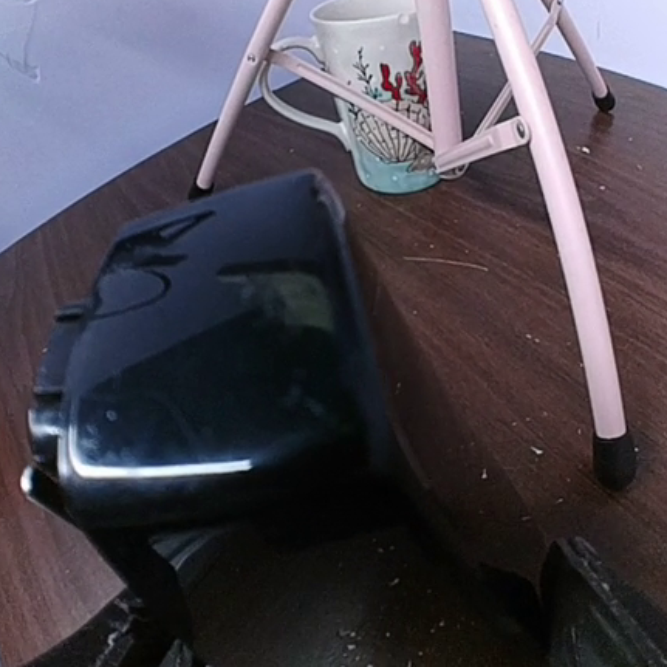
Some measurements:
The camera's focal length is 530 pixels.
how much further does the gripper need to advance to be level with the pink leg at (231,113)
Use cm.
30.5
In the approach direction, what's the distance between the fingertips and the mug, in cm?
27.5
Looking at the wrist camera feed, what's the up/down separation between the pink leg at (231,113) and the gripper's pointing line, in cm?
up by 6.5
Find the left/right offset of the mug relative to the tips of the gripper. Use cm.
left by 0.3
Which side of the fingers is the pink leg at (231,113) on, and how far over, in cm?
left by 9.7
